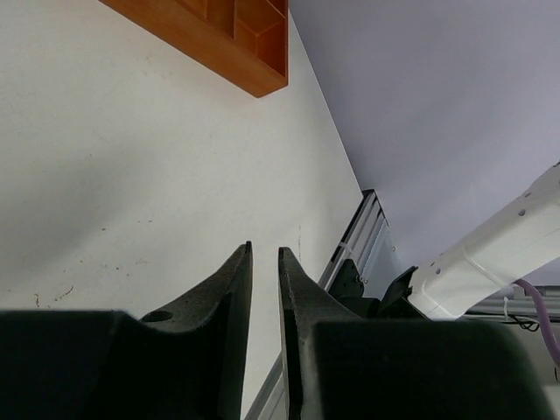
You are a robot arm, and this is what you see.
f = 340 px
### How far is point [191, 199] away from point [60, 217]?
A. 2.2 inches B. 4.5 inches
B.

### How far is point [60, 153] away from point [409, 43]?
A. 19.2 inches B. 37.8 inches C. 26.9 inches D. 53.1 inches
A.

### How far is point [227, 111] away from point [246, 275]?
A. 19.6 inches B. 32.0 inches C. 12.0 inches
C.

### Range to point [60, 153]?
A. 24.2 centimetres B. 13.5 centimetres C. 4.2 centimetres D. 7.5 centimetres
A.

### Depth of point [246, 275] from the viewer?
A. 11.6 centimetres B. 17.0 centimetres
A.

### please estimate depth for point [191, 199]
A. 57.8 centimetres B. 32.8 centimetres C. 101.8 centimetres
B.

